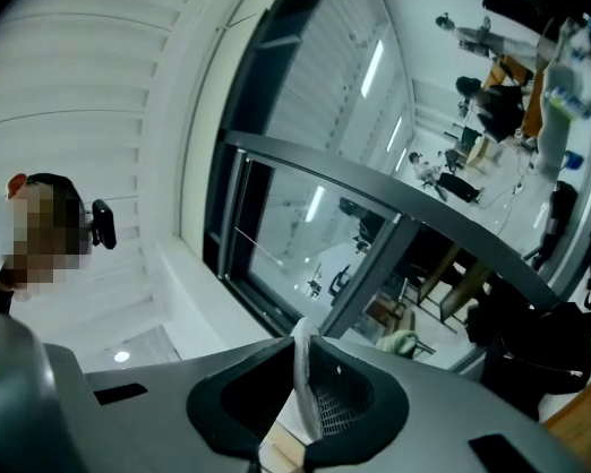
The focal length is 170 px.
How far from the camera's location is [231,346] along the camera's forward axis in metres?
0.752

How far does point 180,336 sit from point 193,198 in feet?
5.204

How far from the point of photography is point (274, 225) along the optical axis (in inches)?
38.29

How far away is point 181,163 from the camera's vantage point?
1.166 meters

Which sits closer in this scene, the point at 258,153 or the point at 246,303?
the point at 258,153

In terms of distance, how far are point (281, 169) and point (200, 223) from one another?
0.726m

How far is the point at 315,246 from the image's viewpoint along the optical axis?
0.822 metres

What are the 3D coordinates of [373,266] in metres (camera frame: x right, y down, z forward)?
(0.263, 0.099, 0.541)

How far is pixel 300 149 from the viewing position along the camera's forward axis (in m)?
0.611

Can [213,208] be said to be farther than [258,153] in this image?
Yes

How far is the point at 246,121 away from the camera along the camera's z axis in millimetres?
953

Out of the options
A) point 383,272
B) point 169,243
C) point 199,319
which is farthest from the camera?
point 169,243

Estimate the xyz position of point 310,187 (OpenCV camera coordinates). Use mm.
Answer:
(70, -230, 787)

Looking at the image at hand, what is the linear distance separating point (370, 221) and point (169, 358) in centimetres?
694.2

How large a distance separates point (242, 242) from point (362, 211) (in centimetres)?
72.9

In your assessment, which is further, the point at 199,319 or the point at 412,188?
the point at 199,319

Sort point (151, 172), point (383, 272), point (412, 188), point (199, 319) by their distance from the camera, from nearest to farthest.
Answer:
point (412, 188) < point (383, 272) < point (199, 319) < point (151, 172)

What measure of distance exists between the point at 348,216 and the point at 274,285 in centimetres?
66.3

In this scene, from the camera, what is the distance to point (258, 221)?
3.428 feet

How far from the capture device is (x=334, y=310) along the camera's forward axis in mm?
659

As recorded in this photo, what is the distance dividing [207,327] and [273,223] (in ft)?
2.354

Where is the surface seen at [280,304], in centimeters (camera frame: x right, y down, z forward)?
(-10.0, 43.8, 103.9)

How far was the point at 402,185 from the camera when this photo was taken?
428 mm
